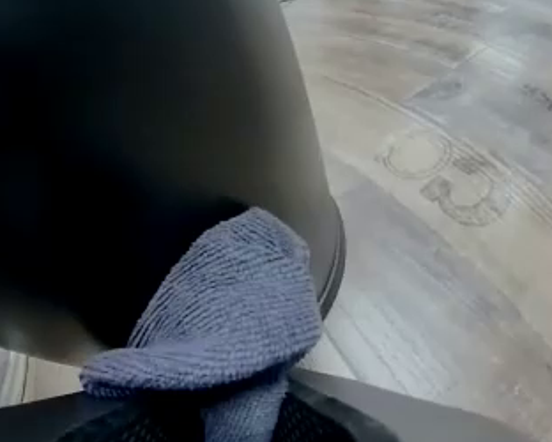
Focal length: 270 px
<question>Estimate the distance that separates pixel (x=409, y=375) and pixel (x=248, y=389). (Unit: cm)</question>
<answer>11.4 cm</answer>
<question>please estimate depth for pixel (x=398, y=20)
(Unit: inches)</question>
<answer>15.0 in</answer>
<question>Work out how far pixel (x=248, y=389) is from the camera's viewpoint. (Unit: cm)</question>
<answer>7.1 cm</answer>
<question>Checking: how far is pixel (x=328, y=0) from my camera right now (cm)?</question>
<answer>52.5 cm</answer>
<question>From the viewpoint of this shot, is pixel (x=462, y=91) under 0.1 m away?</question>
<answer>no</answer>
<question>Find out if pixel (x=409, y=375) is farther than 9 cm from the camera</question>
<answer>yes</answer>
